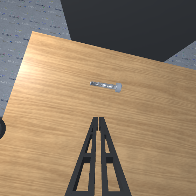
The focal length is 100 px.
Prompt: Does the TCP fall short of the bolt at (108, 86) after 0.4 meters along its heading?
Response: Nope.

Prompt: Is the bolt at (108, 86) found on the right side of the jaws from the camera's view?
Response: Yep.

